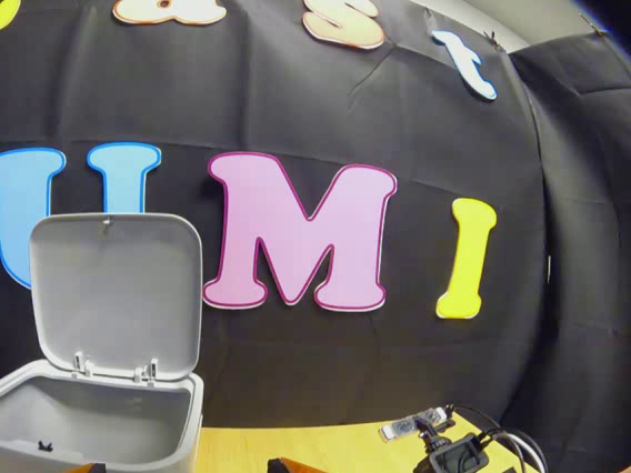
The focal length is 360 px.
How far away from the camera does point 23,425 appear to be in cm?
22.3

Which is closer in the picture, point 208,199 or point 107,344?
point 107,344

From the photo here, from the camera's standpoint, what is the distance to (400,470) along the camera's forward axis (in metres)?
0.539

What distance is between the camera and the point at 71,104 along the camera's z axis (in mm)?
475

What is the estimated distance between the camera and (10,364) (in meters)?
0.453

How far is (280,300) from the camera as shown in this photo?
637 millimetres

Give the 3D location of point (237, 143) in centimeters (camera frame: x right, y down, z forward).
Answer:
(-12.5, -18.5, 59.2)

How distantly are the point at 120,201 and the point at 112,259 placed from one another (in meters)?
0.250

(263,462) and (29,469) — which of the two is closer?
(29,469)

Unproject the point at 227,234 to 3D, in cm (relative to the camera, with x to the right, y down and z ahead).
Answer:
(-14.8, -0.4, 58.5)

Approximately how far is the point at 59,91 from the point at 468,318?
1009mm

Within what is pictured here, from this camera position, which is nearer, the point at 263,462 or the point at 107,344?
the point at 107,344

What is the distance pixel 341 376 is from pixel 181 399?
1.500 feet

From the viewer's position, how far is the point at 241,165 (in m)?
0.589

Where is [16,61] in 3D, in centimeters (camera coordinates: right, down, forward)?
(-49.8, -42.7, 42.1)

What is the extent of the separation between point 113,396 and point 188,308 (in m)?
0.146

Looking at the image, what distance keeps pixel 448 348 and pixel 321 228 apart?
0.464 m

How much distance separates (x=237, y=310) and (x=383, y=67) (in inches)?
26.07

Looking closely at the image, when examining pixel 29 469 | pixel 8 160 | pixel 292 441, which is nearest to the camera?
pixel 29 469

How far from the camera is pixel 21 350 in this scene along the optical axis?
463mm

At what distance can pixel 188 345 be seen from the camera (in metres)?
0.339

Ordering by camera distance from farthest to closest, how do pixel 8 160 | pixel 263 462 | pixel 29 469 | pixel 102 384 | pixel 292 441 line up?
pixel 292 441 > pixel 263 462 > pixel 8 160 > pixel 102 384 > pixel 29 469

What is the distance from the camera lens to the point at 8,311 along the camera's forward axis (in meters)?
0.452
